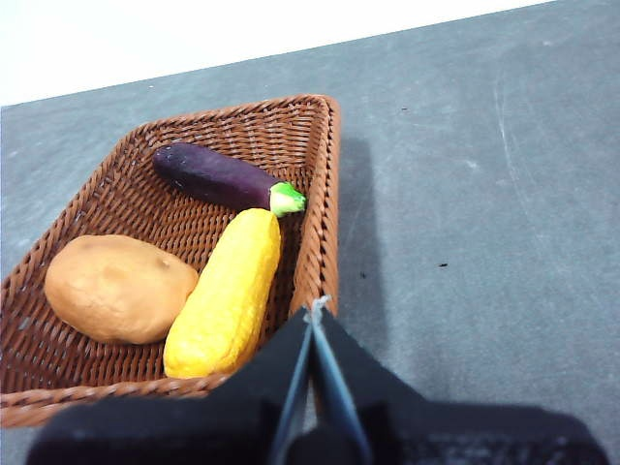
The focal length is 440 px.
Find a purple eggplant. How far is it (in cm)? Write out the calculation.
Position in the image: (219, 176)
Endpoints: (221, 204), (237, 158)
Apparent span = sqrt((237 - 221)^2 + (204 - 158)^2) = 49 px
Physical span ≈ 3.8 cm
Distance from the camera = focal length * physical span / apparent span = 440 * 3.8 / 49 = 34.1 cm
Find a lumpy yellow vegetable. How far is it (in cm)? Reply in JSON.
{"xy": [225, 294], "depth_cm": 22.4}
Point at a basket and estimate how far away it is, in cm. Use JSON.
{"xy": [115, 195], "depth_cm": 34.1}
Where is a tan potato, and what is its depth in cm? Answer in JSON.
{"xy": [117, 288], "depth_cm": 22.8}
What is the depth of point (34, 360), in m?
0.240
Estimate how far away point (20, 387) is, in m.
0.225
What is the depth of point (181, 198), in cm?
38.6
